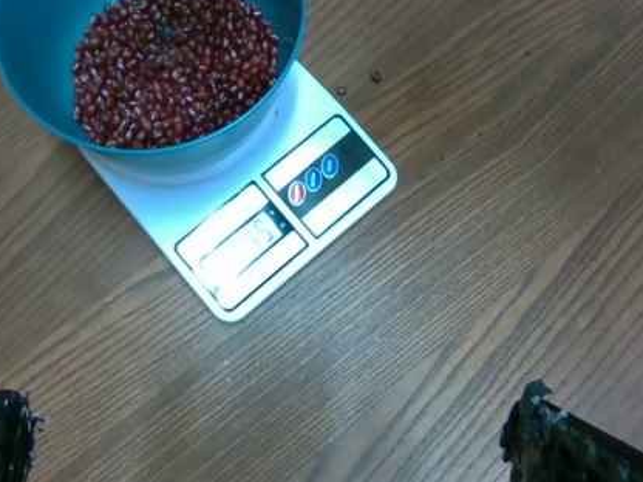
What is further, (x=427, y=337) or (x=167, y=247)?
(x=427, y=337)

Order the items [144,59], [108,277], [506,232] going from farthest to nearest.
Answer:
[506,232], [108,277], [144,59]

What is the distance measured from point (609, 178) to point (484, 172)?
88 millimetres

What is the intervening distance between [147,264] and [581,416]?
0.297m

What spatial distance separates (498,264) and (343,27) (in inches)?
8.19

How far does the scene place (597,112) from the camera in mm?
380

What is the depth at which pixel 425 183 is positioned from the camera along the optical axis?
0.358 meters

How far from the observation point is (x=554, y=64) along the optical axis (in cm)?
38.7

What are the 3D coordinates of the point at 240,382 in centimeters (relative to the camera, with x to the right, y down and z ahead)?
(-5.3, 9.1, 31.8)

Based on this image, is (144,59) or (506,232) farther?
(506,232)

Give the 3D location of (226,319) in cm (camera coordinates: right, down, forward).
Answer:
(-6.1, 4.9, 31.3)

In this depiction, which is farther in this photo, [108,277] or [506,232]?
[506,232]

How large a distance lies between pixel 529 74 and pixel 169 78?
26.0 centimetres

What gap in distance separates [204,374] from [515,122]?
27.9cm

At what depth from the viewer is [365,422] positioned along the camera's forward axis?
12.55 inches

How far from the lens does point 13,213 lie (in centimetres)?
33.3

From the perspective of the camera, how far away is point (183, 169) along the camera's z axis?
0.290 meters

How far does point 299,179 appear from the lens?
0.332m

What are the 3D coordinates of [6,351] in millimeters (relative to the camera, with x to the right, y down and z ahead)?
(-207, 73, 311)

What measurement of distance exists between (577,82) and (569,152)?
5.6 centimetres

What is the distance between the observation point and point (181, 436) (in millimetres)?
308

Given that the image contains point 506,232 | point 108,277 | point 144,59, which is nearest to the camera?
point 144,59

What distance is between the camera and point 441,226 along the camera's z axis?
13.86 inches
